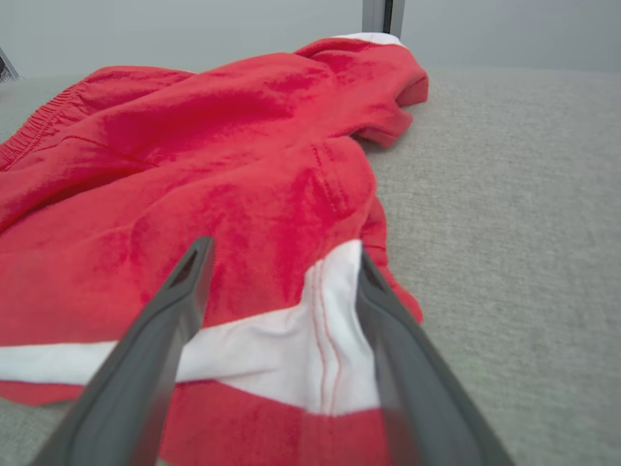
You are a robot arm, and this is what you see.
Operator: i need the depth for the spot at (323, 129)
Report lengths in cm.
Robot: The depth is 17.6 cm.
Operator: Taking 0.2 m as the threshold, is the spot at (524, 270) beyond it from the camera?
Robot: No
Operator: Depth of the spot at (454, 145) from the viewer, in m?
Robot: It's roughly 0.189 m from the lens.
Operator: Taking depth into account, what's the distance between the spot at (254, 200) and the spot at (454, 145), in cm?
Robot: It comes to 13.0 cm.
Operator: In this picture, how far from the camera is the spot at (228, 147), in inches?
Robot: 7.5 in from the camera.
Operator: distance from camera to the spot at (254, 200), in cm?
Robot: Its depth is about 12.1 cm.
